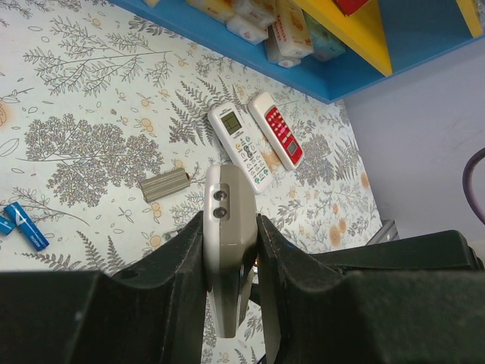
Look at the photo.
object length the remote control @ (263, 109) = 13 cm
